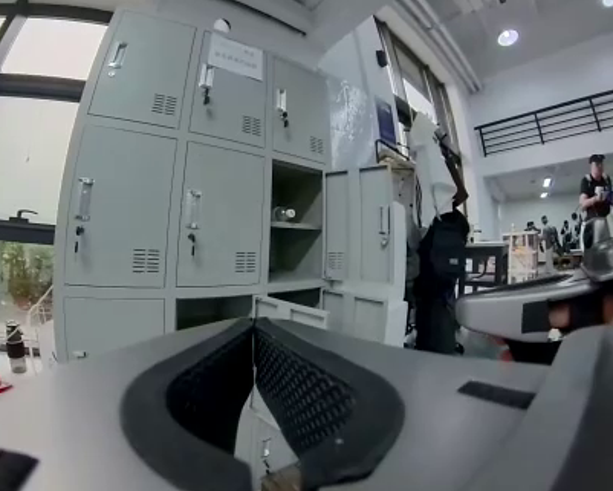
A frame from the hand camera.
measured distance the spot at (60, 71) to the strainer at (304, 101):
strainer not found
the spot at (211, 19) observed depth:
946 mm
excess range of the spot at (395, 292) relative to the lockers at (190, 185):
614 mm
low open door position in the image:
(291, 308)
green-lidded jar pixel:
not in the image
